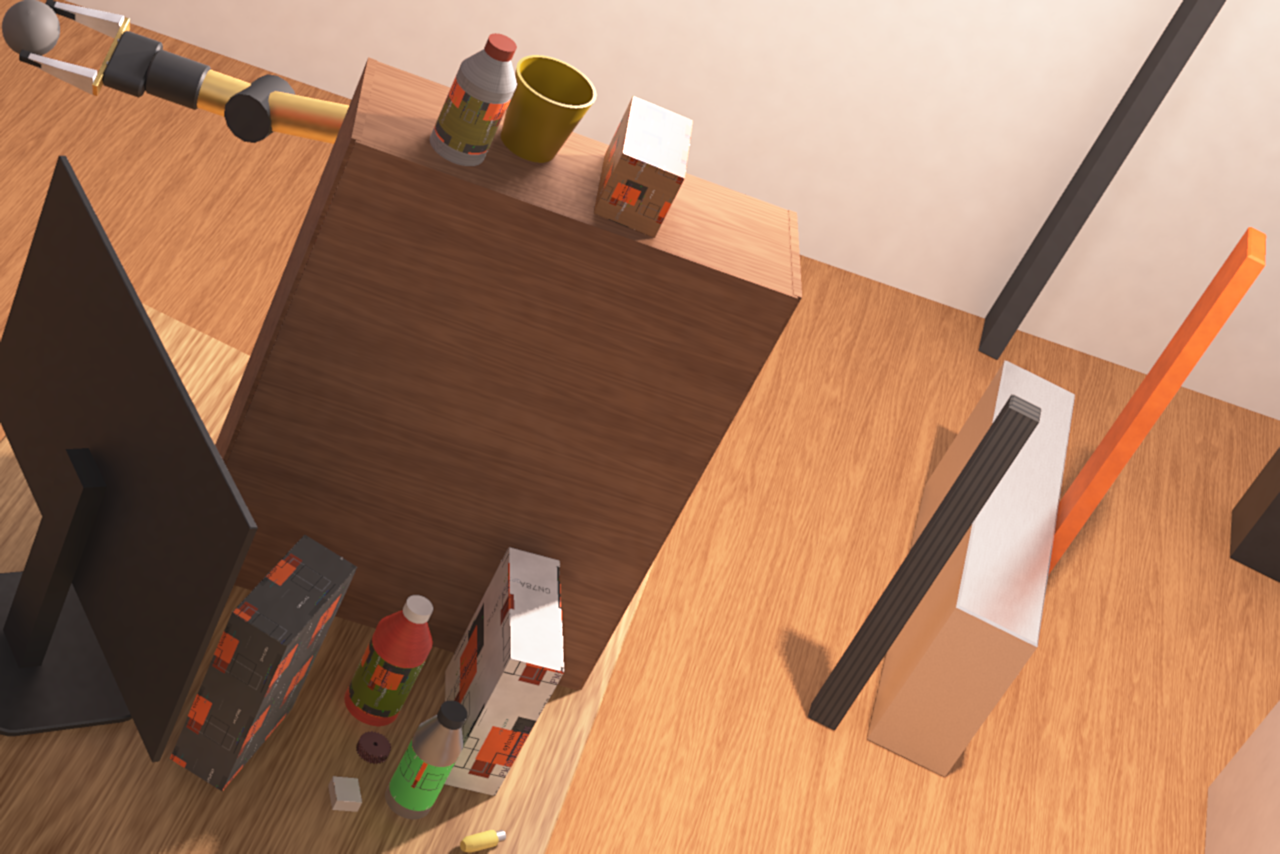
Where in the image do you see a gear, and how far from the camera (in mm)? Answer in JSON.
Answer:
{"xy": [373, 747], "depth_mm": 2697}

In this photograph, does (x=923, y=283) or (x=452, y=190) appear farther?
(x=923, y=283)

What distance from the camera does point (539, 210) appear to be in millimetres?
2490

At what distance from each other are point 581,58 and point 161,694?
303.1cm

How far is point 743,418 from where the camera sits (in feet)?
16.250

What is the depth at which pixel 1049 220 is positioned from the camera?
17.745 feet

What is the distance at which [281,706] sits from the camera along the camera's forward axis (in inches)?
103.54

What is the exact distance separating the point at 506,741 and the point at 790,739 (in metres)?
1.675

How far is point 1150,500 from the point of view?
5.329 metres

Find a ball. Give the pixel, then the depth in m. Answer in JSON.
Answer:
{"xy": [30, 27], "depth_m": 2.842}

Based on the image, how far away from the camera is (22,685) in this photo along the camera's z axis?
2569 millimetres

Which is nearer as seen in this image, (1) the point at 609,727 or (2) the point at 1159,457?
(1) the point at 609,727

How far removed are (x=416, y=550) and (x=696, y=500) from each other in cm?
194.5

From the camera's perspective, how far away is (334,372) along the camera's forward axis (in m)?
2.623

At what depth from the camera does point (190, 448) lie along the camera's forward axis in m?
2.292

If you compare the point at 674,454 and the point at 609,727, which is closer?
the point at 674,454

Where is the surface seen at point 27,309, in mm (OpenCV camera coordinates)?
(-647, -124, 2586)

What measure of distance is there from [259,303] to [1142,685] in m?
1.869

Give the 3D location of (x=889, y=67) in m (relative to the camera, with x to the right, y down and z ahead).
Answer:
(0.531, -0.765, 5.211)
